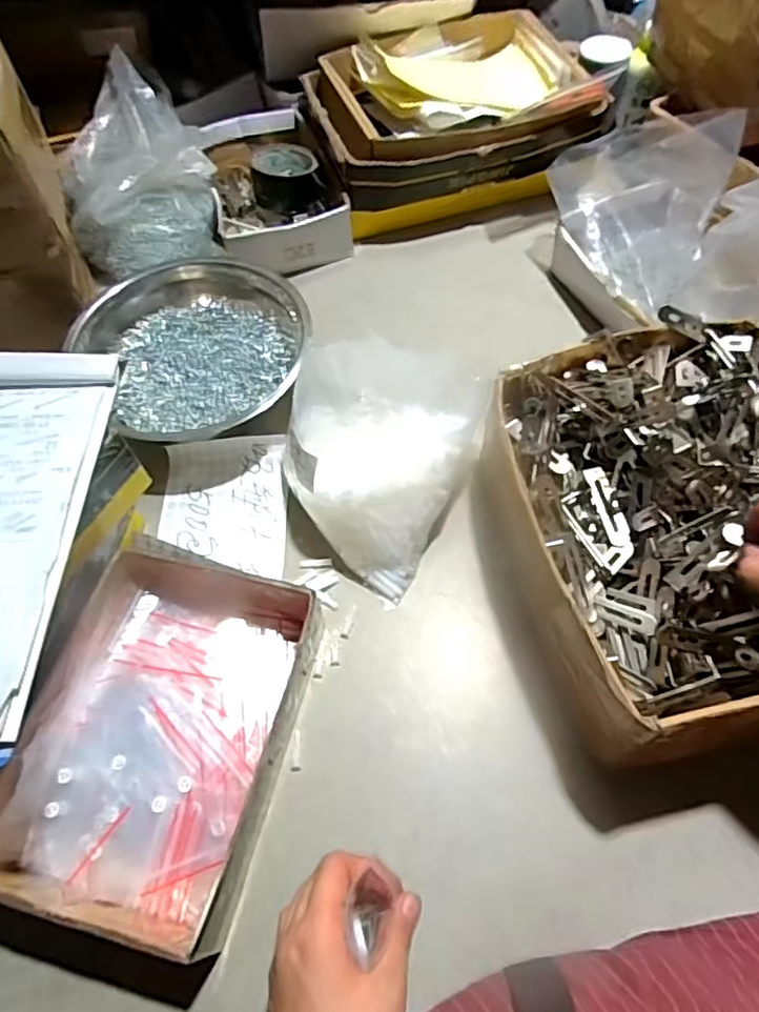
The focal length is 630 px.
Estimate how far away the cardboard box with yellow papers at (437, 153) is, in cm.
82.0
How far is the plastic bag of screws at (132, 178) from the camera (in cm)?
75.4
